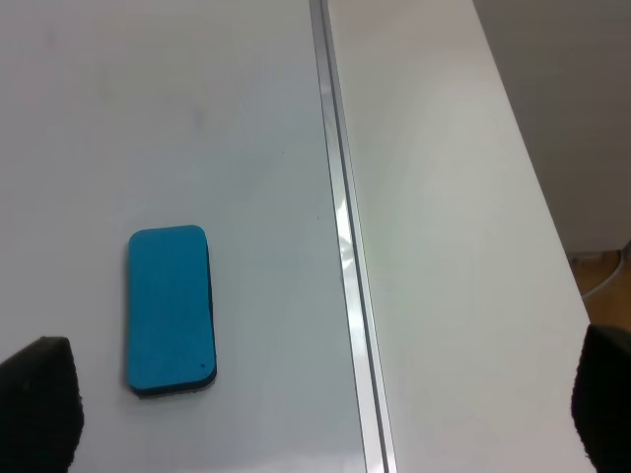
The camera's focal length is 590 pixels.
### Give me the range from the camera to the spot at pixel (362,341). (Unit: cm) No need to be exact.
The spot at pixel (362,341) sits 39cm from the camera.

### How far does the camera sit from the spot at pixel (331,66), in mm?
The spot at pixel (331,66) sits 543mm from the camera.

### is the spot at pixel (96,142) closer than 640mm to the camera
Yes.

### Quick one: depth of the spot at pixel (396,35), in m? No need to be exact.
Along the camera's viewing axis, the spot at pixel (396,35) is 0.59m out.

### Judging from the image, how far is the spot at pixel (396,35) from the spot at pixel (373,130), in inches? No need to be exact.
Going straight from the spot at pixel (396,35) to the spot at pixel (373,130) covers 5in.

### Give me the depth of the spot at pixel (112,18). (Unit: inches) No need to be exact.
The estimated depth of the spot at pixel (112,18) from the camera is 22in.

